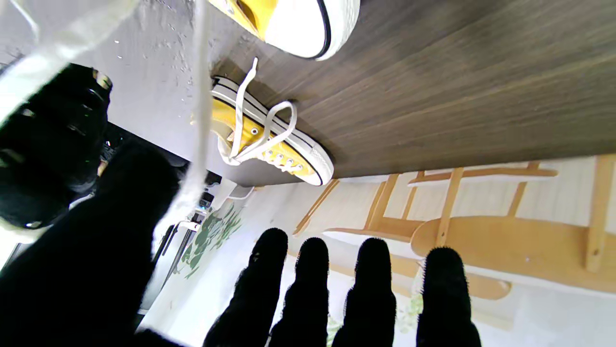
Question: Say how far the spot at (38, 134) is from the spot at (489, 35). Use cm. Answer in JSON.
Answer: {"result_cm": 25.5}

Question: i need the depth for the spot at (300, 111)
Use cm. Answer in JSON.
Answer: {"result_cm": 32.5}

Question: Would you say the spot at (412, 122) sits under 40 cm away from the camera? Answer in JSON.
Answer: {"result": true}

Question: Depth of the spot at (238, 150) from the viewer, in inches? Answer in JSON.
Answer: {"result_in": 13.6}

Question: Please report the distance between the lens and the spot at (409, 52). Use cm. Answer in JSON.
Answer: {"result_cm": 19.1}

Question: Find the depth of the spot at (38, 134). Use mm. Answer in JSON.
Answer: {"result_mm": 127}

